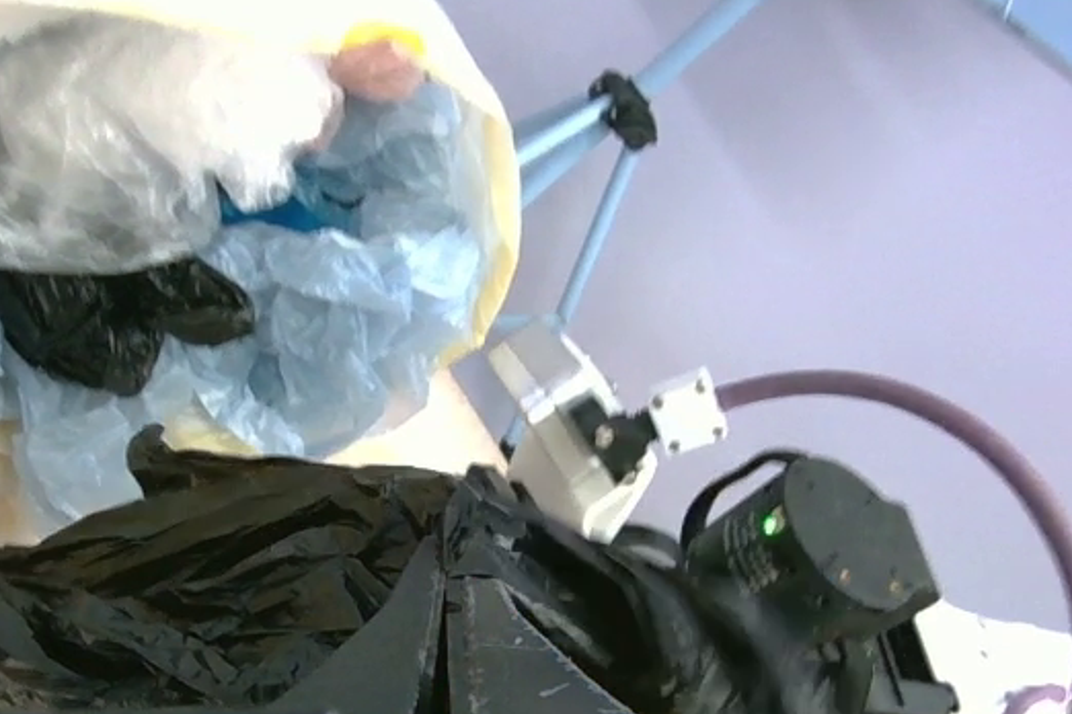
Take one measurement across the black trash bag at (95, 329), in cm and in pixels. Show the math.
Actual span ≈ 11.7 cm
Endpoints: (5, 335), (253, 320)
Span in pixels = √((253 − 5)² + (335 − 320)²) = 248 px
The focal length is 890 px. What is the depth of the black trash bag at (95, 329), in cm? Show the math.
Depth = focal length × actual span ÷ span in pixels = 890 × 11.7 ÷ 248 = 42.0 cm
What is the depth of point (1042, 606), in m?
0.737
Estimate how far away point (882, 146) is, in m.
0.628
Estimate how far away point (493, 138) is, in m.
0.409
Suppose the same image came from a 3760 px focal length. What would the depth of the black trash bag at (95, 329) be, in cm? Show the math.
Depth = focal length × actual span ÷ span in pixels = 3760 × 11.7 ÷ 248 = 177.4 cm
